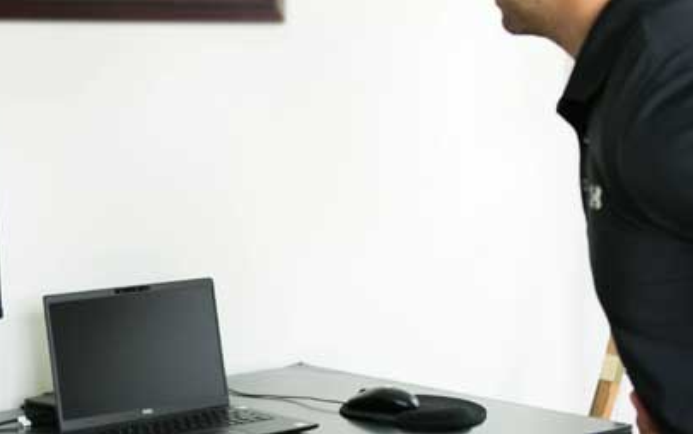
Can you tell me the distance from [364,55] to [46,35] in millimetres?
710

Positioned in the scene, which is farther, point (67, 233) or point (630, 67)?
point (67, 233)

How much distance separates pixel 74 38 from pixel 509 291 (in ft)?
3.90

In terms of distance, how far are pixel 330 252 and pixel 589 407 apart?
2.76 feet

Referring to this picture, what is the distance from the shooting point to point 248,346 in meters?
3.23

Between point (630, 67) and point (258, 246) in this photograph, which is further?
point (258, 246)

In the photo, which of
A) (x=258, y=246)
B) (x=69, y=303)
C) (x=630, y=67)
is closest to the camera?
(x=630, y=67)

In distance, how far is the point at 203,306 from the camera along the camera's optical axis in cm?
292

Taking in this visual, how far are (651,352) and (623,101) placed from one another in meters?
0.25

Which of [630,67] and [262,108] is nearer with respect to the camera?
[630,67]

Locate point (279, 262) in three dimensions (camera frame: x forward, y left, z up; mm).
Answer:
(3281, 124, -83)

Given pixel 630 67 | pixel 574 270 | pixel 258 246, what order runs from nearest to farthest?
pixel 630 67
pixel 258 246
pixel 574 270

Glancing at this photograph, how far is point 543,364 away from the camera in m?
3.80

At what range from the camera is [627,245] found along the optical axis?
5.68 ft

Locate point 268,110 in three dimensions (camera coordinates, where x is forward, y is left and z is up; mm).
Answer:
(3238, 141, 194)

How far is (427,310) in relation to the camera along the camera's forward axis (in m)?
3.55

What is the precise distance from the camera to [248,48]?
10.5ft

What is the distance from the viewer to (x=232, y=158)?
3.19 meters

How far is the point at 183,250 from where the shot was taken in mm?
3123

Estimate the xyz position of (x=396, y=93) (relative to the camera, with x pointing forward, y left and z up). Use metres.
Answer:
(3.45, -0.10, 0.24)

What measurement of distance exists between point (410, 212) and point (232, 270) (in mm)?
455

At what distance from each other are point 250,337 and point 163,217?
300mm

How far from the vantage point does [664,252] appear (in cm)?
171
